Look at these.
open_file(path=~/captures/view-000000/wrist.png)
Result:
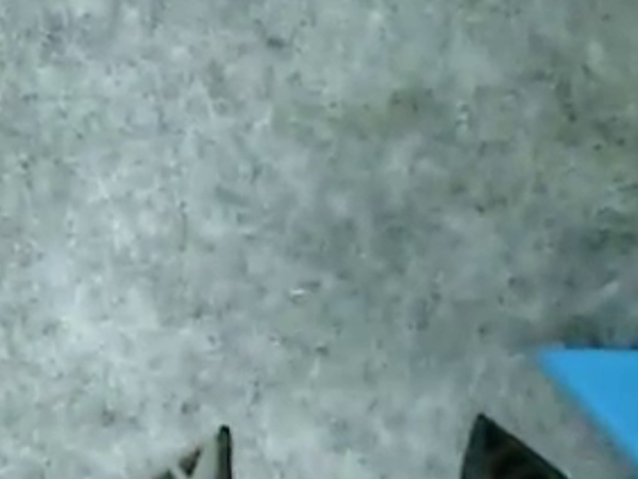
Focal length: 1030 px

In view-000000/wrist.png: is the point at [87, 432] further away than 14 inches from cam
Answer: No.
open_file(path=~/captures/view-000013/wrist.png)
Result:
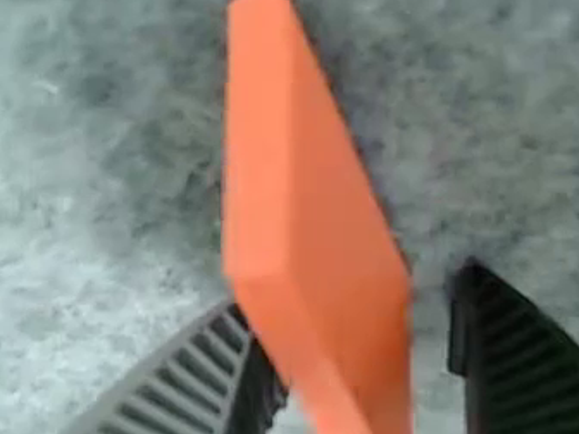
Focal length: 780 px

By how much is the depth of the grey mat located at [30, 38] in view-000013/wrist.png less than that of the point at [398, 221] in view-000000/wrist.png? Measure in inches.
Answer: 1.7 inches.
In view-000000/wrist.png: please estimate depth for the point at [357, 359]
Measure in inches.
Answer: 5.7 inches.
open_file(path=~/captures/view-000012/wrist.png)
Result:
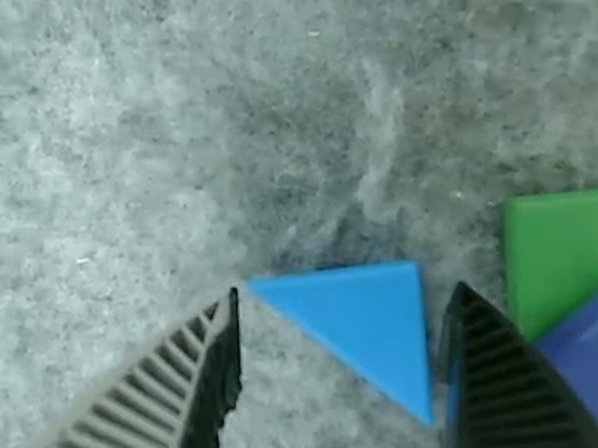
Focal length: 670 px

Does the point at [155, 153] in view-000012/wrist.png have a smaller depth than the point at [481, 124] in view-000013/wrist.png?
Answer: No.
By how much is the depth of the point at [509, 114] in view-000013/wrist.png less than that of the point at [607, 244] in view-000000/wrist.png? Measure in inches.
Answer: 1.7 inches.
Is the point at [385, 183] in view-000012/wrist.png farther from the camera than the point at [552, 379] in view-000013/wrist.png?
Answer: Yes.
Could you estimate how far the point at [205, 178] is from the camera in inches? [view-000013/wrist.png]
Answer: 4.3 inches.
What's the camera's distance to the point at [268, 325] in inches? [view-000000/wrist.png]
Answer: 5.7 inches.
